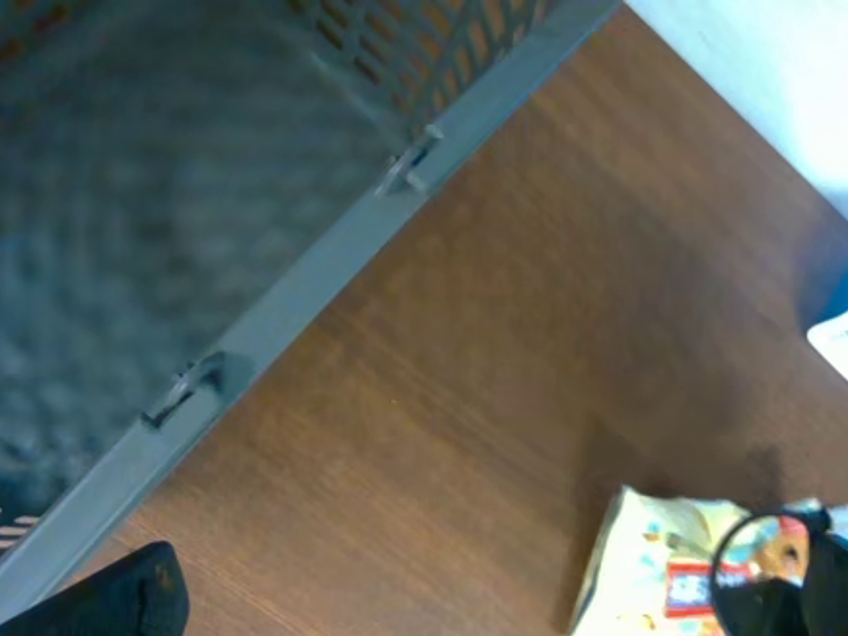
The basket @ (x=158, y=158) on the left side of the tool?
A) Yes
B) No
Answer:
A)
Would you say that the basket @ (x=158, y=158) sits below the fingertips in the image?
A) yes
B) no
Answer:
B)
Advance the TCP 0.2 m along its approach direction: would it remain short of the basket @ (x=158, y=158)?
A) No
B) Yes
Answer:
B)
